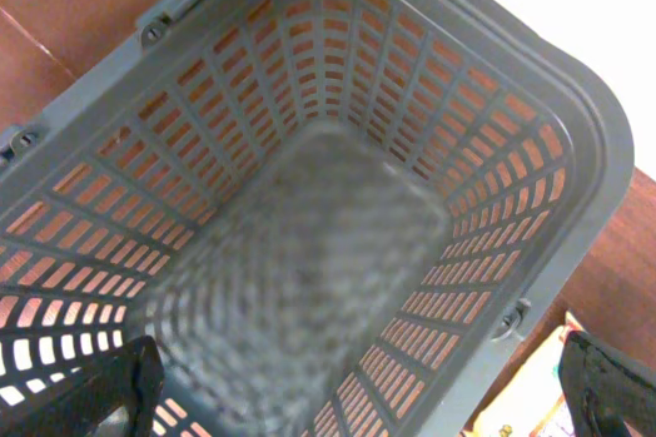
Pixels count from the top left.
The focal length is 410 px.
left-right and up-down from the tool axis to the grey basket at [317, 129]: left by 2.3 inches; down by 2.3 inches
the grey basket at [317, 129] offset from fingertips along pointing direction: 16.8 inches
